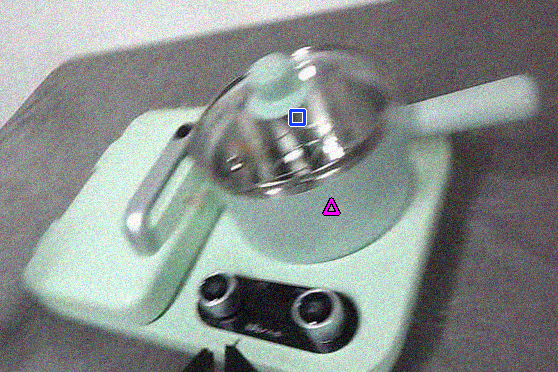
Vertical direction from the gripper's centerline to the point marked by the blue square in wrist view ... up
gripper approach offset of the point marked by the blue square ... 292mm
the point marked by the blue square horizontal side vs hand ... right
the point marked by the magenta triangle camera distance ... 347mm
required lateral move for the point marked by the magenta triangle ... right
